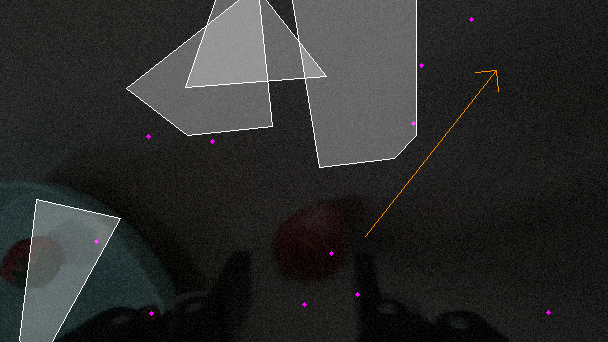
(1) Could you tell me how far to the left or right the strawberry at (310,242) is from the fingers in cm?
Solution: 0.4 centimetres to the right
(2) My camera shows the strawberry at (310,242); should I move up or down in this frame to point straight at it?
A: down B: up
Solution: B
